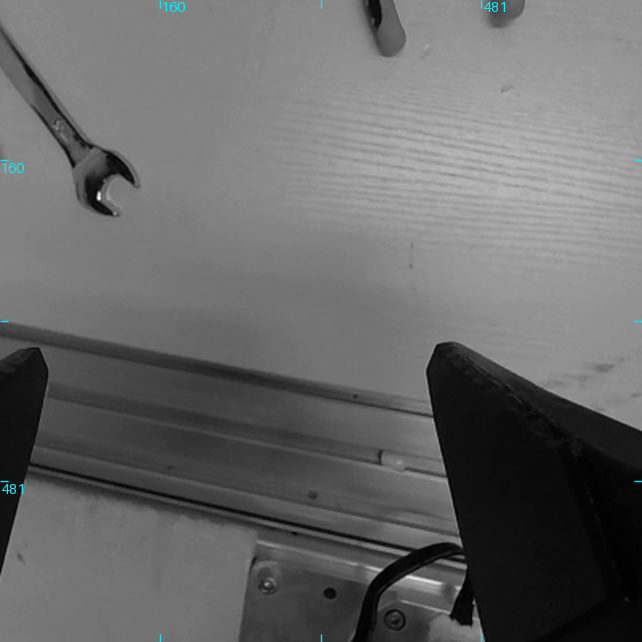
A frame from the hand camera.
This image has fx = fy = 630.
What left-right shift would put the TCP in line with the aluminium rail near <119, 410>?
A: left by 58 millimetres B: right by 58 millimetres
A
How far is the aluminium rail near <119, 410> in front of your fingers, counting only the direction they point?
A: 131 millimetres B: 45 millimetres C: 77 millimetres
C
